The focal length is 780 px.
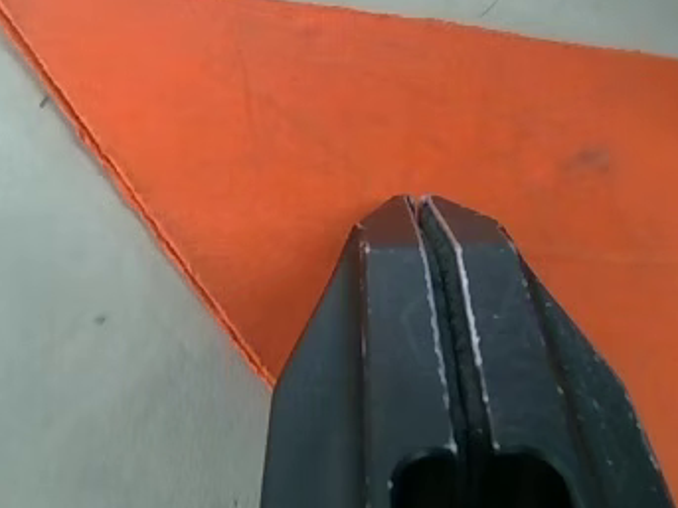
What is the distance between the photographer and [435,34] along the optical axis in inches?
4.68

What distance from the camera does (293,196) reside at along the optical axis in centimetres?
10.0

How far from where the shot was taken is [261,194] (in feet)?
0.33

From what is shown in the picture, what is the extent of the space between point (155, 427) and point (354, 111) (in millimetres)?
49

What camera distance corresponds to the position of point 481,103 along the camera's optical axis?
0.11m

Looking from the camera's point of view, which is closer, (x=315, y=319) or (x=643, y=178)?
(x=315, y=319)

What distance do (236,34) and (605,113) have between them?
2.26 inches

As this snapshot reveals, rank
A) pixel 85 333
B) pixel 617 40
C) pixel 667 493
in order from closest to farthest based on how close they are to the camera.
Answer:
pixel 667 493, pixel 85 333, pixel 617 40

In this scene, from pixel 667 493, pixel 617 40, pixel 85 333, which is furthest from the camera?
pixel 617 40

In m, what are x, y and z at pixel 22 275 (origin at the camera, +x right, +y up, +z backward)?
(-0.038, -0.002, -0.095)

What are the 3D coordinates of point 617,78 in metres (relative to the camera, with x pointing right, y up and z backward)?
(0.045, 0.028, -0.122)

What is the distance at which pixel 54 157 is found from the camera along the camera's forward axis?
99 mm

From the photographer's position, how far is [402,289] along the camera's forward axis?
0.07 metres

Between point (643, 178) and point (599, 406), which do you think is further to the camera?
point (643, 178)

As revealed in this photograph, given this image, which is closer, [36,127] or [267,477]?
[267,477]

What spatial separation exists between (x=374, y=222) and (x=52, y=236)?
0.138 ft

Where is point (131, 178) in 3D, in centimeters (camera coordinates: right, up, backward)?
(-2.6, 1.0, -9.8)

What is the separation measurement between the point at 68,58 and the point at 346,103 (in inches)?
1.51

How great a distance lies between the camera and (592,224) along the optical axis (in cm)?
10.9

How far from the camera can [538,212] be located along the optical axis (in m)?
0.11

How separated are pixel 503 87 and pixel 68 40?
0.06m

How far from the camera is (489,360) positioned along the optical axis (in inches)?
2.54
